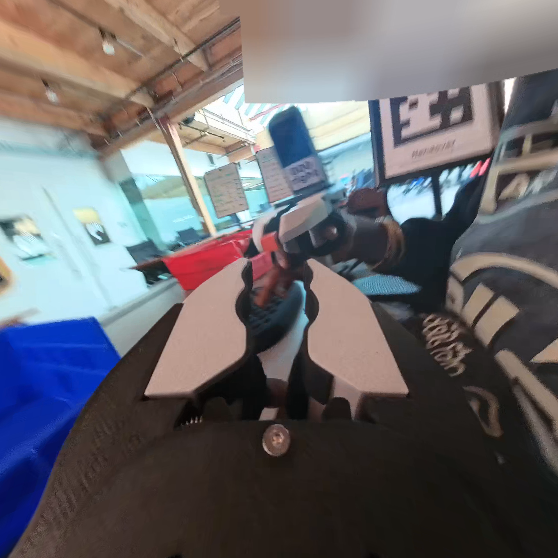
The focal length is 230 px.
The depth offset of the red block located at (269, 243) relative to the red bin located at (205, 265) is -1.3 feet.
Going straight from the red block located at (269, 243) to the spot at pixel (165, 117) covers 18.3 feet.
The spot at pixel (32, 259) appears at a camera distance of 12.3 feet.
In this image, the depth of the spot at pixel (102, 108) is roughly 13.9 feet.
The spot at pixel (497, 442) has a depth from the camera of 0.4 feet.
